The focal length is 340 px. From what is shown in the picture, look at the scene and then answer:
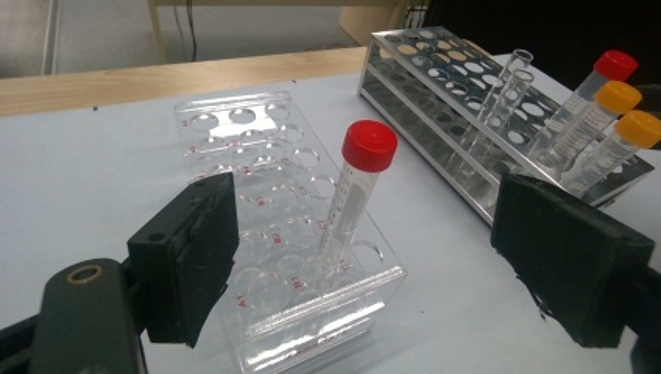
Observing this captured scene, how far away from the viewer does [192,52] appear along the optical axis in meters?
1.713

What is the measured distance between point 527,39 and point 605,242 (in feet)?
4.258

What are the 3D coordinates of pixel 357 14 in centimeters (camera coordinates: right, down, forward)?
(17.5, -104.4, 204.7)

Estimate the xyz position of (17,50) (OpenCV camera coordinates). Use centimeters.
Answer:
(-142.6, -62.2, 154.1)

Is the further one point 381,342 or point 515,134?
point 515,134

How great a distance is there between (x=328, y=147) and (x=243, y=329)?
0.216 m

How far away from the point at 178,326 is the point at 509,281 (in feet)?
0.821

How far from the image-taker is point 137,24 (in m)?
1.914

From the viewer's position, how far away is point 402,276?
6.20 inches

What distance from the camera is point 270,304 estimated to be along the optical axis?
0.139 meters

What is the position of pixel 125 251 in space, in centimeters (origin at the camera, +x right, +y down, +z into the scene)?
(-13.2, 4.3, 21.8)

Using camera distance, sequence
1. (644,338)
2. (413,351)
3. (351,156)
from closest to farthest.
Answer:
(644,338) → (351,156) → (413,351)

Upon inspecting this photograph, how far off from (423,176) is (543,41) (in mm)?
1056

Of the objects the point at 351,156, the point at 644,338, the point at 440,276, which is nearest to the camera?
the point at 644,338

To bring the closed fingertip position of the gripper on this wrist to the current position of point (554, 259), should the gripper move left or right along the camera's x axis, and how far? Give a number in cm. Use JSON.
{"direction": "right", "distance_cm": 4.2}

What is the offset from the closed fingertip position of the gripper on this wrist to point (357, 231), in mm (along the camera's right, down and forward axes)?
(4, 16, 59)

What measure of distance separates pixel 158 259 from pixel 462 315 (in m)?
0.216

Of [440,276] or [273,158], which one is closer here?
[273,158]

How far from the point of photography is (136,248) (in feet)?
0.203

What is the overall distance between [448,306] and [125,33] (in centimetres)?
218.3

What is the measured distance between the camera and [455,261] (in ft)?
0.836

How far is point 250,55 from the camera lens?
5.923ft

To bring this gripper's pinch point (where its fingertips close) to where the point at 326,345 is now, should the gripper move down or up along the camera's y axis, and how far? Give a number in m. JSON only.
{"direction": "down", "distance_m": 0.083}

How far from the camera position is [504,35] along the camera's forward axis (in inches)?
46.23

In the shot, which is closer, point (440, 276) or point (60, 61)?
point (440, 276)

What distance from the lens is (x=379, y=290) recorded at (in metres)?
0.156

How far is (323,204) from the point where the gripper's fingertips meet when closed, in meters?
0.071
